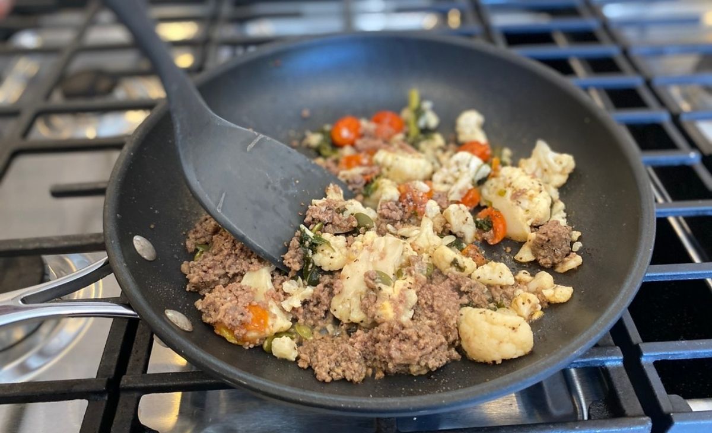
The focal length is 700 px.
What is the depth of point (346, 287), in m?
0.35
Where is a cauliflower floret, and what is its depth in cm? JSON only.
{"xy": [360, 265], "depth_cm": 35.7}
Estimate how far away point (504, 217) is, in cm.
39.8
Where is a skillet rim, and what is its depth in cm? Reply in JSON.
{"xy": [423, 400], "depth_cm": 29.3}
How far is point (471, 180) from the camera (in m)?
0.42
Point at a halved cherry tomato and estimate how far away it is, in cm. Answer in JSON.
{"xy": [246, 328], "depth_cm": 33.8}
